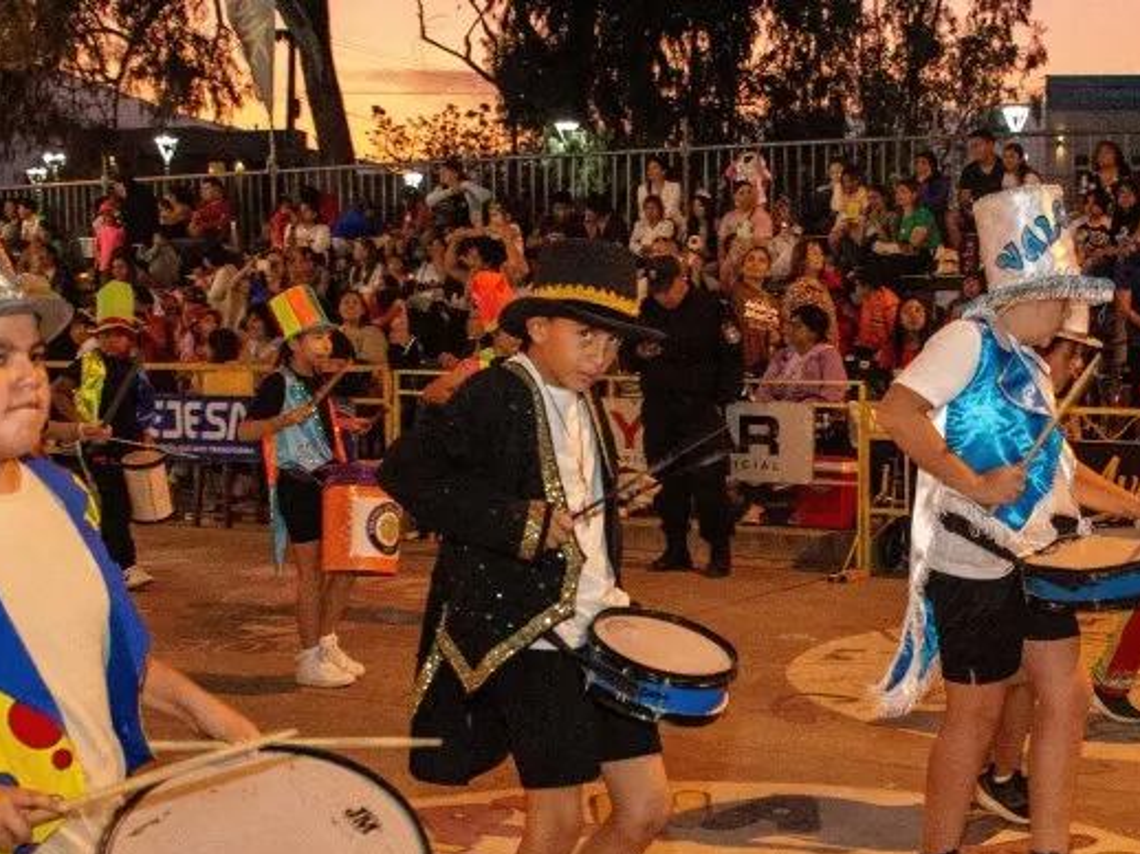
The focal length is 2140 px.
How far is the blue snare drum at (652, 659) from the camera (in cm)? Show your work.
Endpoints: (584, 666), (738, 666)
True size ≈ 34.9 cm
Apparent size = 738 - 584 = 154 px
Distance = focal length * true size / apparent size = 2140 * 34.9 / 154 = 485.0 cm
